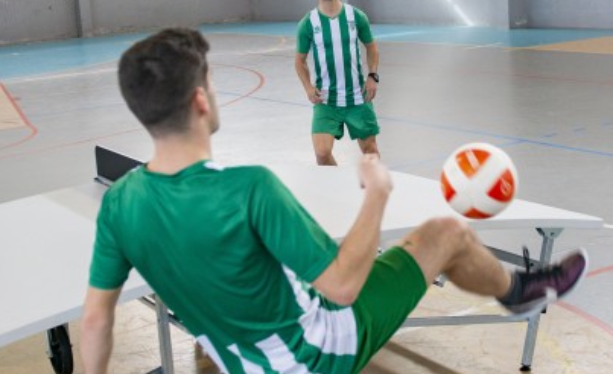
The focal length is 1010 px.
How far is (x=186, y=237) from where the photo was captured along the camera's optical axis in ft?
8.48

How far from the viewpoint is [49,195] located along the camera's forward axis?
5.37 meters

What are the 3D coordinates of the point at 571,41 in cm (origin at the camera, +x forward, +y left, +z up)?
(1860, -472, 258)

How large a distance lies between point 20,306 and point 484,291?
167 centimetres

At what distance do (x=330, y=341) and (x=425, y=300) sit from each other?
10.8 ft

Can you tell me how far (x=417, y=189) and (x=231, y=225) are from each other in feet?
8.62

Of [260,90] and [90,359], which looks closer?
[90,359]

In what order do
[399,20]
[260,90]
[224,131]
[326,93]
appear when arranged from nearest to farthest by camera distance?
[326,93] → [224,131] → [260,90] → [399,20]

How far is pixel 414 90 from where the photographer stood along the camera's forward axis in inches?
557

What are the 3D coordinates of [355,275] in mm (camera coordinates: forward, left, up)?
(2523, -121, -223)

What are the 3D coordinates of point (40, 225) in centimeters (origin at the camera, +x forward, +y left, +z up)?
(478, 128, -19)

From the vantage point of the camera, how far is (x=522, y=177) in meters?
8.70

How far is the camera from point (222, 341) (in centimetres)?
280

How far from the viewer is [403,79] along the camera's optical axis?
15295 millimetres

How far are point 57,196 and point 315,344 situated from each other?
2.91 m

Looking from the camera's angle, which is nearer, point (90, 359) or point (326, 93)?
point (90, 359)

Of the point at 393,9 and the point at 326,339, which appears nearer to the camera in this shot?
the point at 326,339

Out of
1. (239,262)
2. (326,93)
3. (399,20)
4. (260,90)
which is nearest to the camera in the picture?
(239,262)

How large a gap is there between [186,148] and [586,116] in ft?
30.6

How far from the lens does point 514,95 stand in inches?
515

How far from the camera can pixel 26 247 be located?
4432 millimetres

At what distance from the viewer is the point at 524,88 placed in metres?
13.5

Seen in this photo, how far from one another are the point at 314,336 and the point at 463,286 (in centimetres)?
79
